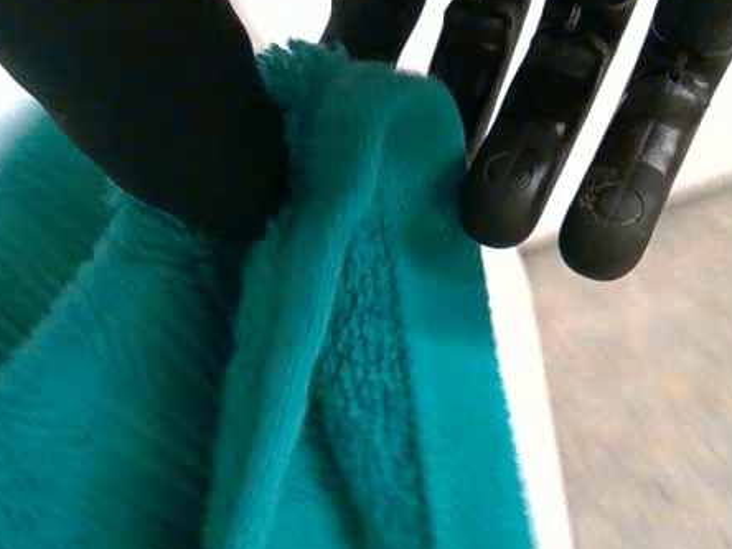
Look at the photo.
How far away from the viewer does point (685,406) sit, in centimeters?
65.5 cm
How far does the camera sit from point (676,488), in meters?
0.617 m
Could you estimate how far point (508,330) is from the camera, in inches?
28.7 in
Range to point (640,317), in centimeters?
73.5 cm
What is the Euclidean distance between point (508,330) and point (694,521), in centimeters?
26.3 cm
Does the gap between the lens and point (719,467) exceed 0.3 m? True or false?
true
